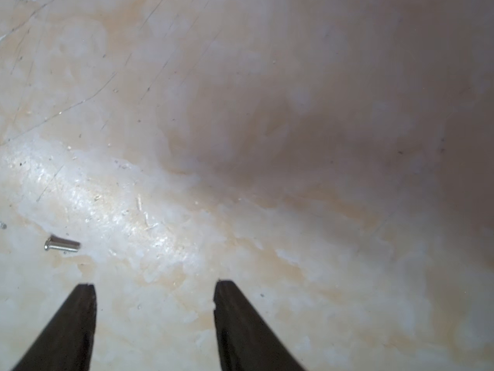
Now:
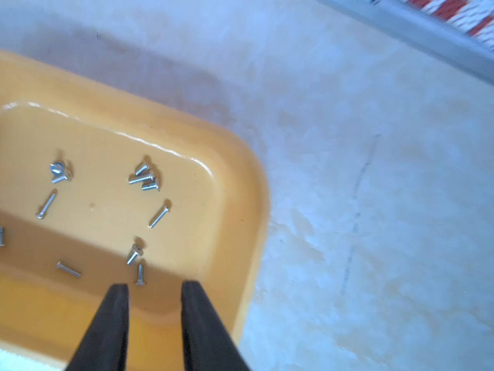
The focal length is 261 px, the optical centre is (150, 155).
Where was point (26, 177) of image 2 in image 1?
out of view
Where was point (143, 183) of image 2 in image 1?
out of view
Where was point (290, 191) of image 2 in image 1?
out of view
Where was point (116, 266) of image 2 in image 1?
out of view
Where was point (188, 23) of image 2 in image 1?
out of view
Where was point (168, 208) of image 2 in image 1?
out of view
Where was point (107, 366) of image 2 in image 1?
on the gripper
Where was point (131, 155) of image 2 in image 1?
out of view
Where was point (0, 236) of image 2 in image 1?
out of view
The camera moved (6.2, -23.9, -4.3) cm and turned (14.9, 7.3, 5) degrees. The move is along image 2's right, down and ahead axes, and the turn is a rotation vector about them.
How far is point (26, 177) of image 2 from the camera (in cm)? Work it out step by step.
Match in image 1: out of view, so can't triangulate
Depth by eye ≈ 22.6 cm
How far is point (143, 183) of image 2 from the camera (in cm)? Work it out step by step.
Match in image 1: out of view, so can't triangulate
Depth by eye ≈ 23.0 cm
